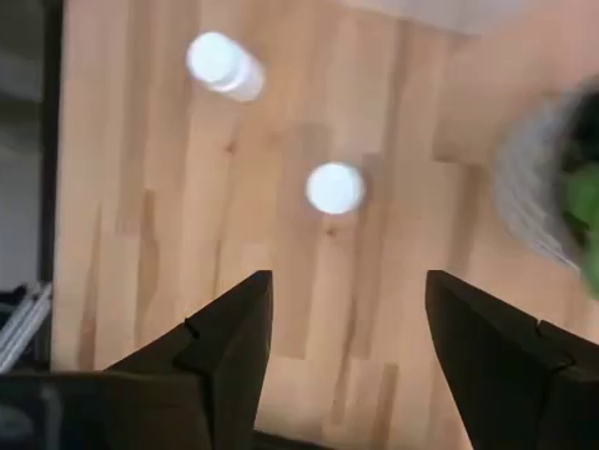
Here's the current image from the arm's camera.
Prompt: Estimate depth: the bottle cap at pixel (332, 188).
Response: about 289 mm

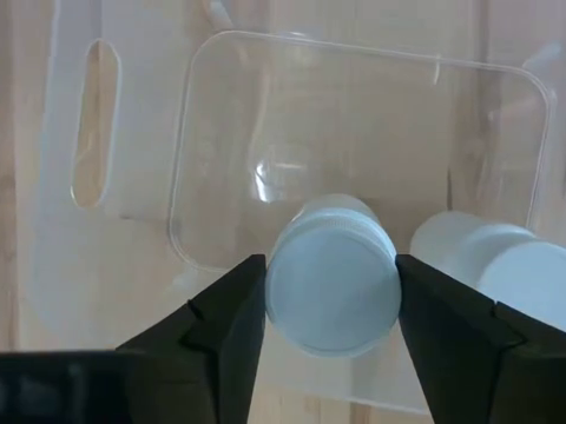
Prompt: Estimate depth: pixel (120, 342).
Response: about 206 mm

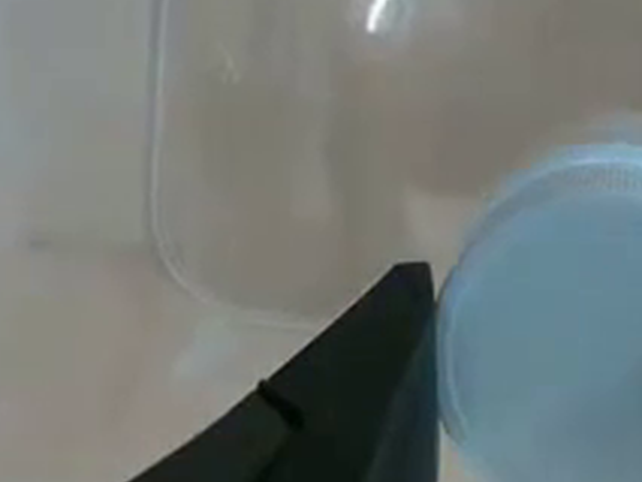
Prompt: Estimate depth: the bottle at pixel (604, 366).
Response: about 100 mm

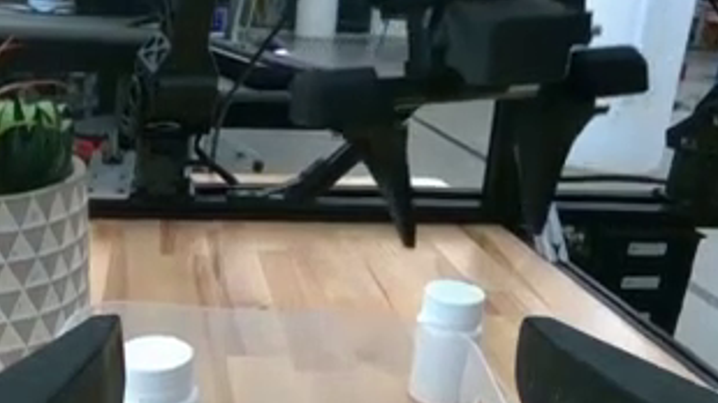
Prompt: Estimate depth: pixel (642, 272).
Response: about 1107 mm

